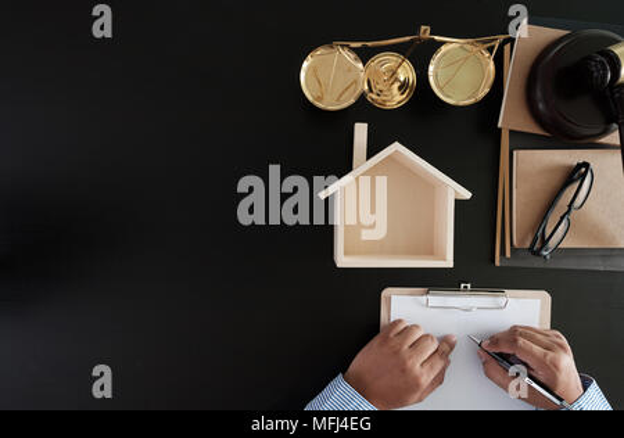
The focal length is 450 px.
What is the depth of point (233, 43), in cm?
55.6
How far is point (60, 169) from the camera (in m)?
0.556
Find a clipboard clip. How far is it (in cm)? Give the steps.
Position in the image: (468, 298)
Edge pixels: (427, 298), (508, 300)
Apparent size = sqrt((508 - 427)**2 + (300 - 298)**2) = 81 px
Actual size ~ 10.3 cm
Distance = focal length * actual size / apparent size = 450 * 10.3 / 81 = 57.2 cm
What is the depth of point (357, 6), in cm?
56.0
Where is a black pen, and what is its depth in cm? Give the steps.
Position in the image: (526, 379)
Edge pixels: (469, 337), (570, 409)
Apparent size = sqrt((570 - 469)**2 + (409 - 337)**2) = 124 px
Actual size ~ 15.0 cm
Distance = focal length * actual size / apparent size = 450 * 15.0 / 124 = 54.4 cm
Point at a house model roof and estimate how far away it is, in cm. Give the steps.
Position in the image: (408, 164)
Edge pixels: (319, 193), (472, 194)
Apparent size = sqrt((472 - 319)**2 + (194 - 193)**2) = 153 px
Actual size ~ 17.1 cm
Distance = focal length * actual size / apparent size = 450 * 17.1 / 153 = 50.3 cm
